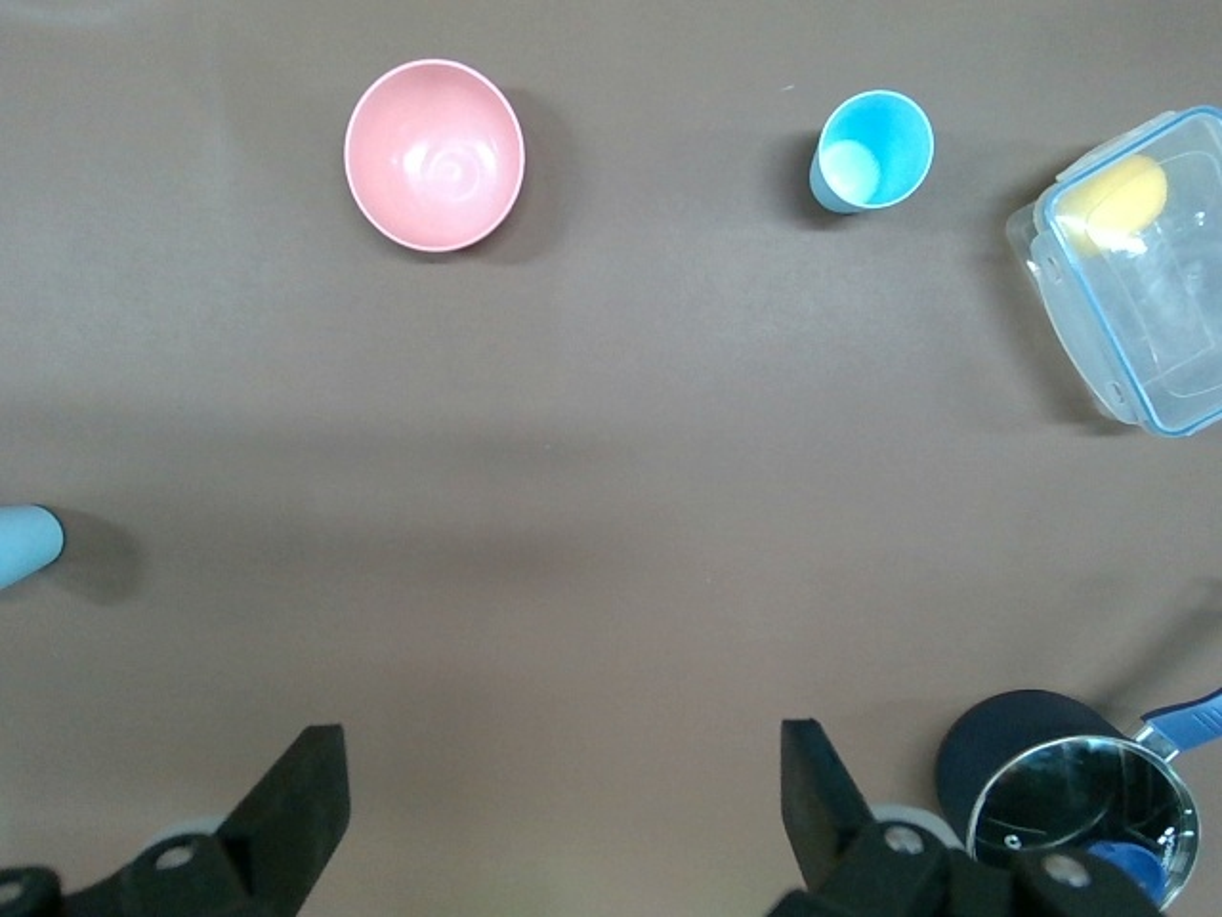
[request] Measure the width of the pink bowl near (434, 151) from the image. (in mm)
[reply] Around 131 mm.
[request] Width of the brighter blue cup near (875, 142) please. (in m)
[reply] Around 0.086 m.
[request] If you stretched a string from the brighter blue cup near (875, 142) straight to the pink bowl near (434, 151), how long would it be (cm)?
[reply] Around 33.8 cm.
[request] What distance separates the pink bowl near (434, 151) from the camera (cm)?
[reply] Around 57.3 cm.
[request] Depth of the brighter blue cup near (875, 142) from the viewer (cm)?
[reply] Around 55.5 cm.
